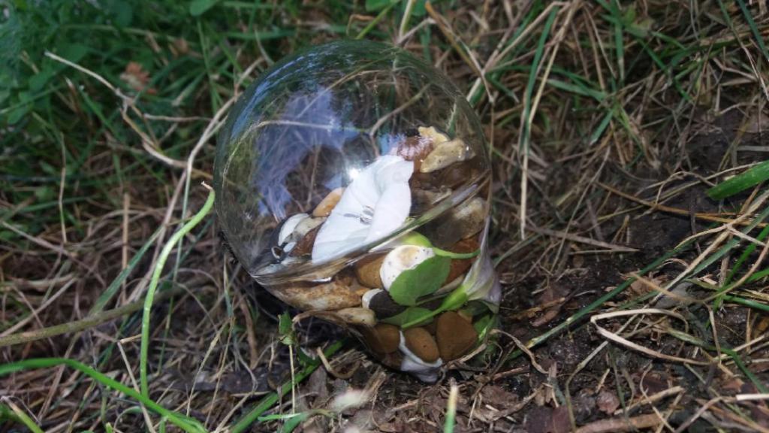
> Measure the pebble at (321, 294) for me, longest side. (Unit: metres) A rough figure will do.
0.03 metres.
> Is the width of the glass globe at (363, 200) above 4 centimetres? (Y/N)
Y.
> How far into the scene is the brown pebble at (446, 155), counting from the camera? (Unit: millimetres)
319 millimetres.
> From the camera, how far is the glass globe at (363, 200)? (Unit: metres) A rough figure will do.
0.31 metres.
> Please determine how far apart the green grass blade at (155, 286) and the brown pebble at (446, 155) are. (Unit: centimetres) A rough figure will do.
9 centimetres.
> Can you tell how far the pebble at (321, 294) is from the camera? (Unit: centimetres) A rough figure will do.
31 centimetres.
